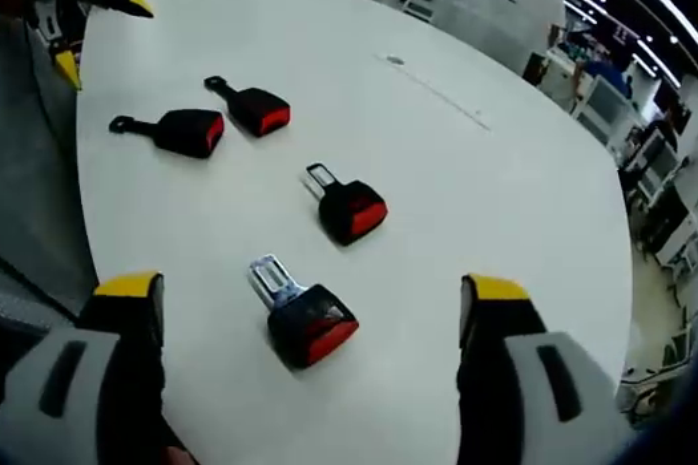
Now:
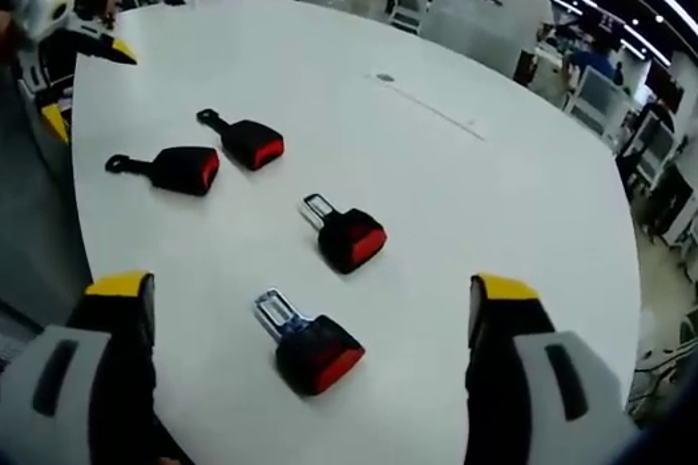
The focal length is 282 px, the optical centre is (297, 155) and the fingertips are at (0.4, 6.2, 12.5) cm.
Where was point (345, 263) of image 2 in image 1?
[344, 235]
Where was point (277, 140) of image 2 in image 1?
[284, 108]
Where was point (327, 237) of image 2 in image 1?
[328, 207]
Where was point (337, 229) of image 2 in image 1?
[338, 199]
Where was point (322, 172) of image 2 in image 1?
[326, 143]
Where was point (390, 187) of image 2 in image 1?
[393, 165]
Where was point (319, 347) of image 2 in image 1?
[313, 317]
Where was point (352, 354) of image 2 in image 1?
[346, 326]
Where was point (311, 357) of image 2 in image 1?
[304, 327]
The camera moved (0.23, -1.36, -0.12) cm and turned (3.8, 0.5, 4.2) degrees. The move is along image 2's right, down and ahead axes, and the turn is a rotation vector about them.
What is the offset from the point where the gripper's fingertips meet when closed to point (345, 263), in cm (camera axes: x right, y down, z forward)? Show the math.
Match in image 1: (344, 235)
Lens distortion: too large to triangulate
Depth by eye ≈ 22.4 cm
Right of the camera ≈ 4.0 cm
Down from the camera ≈ 9.2 cm
From the fingertips = (right, down, depth) − fingertips = (4.0, 9.2, 22.4) − (0.4, 6.2, 12.5) = (3.6, 3.0, 9.9) cm
Between the fingers? no
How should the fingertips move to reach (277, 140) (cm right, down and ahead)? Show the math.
Match in image 1: (284, 108)
Lens distortion: small
Corrected for the turn = (284, 108) rotated by (-3.8, -0.5, -4.2) degrees = (279, 128)
Shift in y = 128 − 140 = -12 px
Pixels from centre = 128 − 155 = -27 px
Depth = (focal length × move down − pixels from centre × move ahead) ÷ shift = (282 × (-1.36) − (-27) × (-0.12)) ÷ (-12) = (-383.52 − 3.24) ÷ (-12) = -386.76 ÷ (-12) = 32.2 cm
Right of the camera = (x − centre x) × depth ÷ focal length = (277 − 297) × 32.2 ÷ 282 = -2.3 cm
Down from the camera = (y − centre y) × depth ÷ focal length = (140 − 155) × 32.2 ÷ 282 = -1.7 cm
From the fingertips = (right, down, depth) − fingertips = (-2.3, -1.7, 32.2) − (0.4, 6.2, 12.5) = (-2.7, -7.9, 19.7) cm
Between the fingers? no
